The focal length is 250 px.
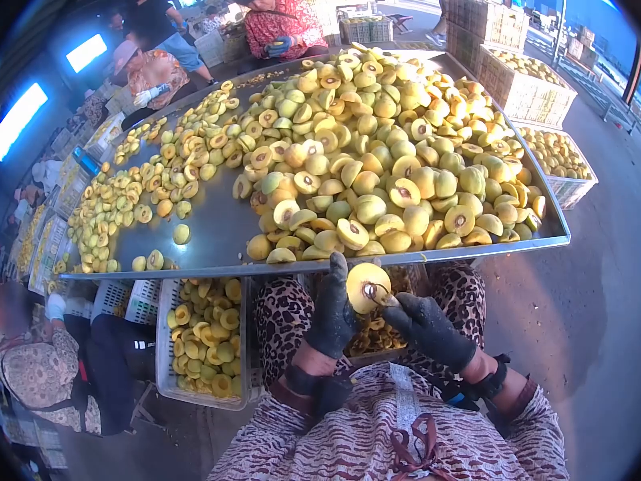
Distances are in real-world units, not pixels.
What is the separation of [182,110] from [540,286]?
1965 millimetres

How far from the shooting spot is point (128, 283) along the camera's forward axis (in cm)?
95.2

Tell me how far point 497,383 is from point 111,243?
1242 millimetres

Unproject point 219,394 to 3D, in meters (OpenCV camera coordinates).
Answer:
(-0.312, 0.466, 0.598)

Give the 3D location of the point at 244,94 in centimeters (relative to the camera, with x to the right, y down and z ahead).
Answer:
(-37.1, -70.7, 100.0)

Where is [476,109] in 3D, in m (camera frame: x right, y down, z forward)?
(0.482, -0.414, 0.571)

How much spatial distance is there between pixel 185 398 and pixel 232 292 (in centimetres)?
37.5

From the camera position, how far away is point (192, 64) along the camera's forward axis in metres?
1.53

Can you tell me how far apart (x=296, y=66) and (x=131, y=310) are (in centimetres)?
129.5

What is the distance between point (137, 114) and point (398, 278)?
2.11 metres

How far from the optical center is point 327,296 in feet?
1.07

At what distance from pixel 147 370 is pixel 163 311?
0.45 m

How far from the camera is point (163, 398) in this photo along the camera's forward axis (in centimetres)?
76.1

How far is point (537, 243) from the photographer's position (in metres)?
0.40

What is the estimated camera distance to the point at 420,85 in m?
0.59

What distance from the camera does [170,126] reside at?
3.499 feet

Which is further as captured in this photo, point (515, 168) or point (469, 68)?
point (469, 68)

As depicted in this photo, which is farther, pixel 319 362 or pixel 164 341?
pixel 164 341

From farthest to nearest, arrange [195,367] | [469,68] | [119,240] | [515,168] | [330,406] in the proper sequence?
[469,68], [119,240], [195,367], [515,168], [330,406]

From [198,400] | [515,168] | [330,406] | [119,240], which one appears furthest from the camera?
[119,240]

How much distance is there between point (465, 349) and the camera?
0.815ft

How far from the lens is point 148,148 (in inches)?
40.58

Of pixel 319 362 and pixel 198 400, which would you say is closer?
pixel 319 362
